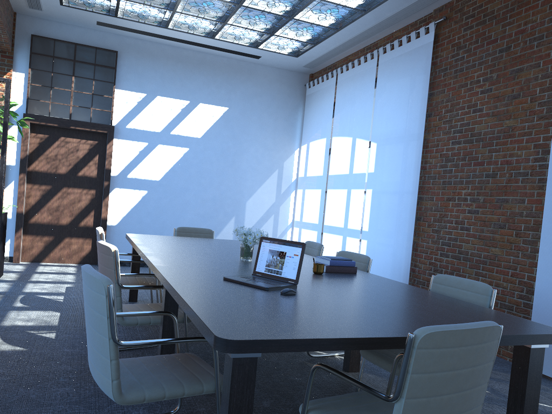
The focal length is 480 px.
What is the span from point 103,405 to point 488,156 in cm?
440

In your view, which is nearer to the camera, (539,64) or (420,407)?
(420,407)

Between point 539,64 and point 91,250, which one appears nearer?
point 539,64

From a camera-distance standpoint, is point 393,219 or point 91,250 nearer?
point 393,219

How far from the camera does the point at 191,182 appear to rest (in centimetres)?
885

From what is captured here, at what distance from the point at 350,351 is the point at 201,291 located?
5.98ft

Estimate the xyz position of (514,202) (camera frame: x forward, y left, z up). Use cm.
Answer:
(476, -238, 24)

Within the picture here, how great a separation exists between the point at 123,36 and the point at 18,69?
1771 millimetres

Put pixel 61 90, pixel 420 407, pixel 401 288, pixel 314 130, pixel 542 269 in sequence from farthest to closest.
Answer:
pixel 314 130
pixel 61 90
pixel 542 269
pixel 401 288
pixel 420 407

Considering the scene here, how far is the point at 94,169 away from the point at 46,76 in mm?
1647

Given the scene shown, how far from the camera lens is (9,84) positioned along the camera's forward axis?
5.37 meters

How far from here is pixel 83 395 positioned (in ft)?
9.91

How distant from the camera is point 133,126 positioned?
841 cm

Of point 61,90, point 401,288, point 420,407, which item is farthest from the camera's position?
point 61,90

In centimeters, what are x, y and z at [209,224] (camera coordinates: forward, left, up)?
(903, 126, 3)

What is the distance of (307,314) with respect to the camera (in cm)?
224

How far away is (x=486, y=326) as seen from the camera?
6.01 feet

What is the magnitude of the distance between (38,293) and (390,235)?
179 inches

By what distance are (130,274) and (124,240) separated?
4795 millimetres

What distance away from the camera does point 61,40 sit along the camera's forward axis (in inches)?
308

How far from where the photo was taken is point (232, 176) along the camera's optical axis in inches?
359

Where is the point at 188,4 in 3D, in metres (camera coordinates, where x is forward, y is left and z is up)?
(6.69, 1.23, 3.11)

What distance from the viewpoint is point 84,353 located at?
380 cm
